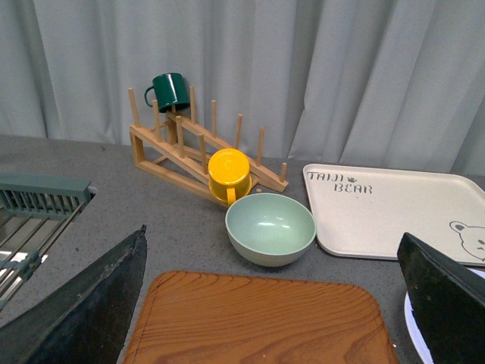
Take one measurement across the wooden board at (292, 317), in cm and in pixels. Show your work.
Actual span ≈ 30.7 cm
Opposite edges: (139, 317), (382, 317)
Apparent span = 382 - 139 = 243 px
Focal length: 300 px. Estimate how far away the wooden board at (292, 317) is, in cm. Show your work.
Depth = focal length * actual span / apparent span = 300 * 30.7 / 243 = 37.9 cm
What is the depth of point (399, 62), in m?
0.59
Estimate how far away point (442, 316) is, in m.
0.08
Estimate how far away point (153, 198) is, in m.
0.58
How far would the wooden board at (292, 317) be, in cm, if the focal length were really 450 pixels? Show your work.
Depth = focal length * actual span / apparent span = 450 * 30.7 / 243 = 56.9 cm
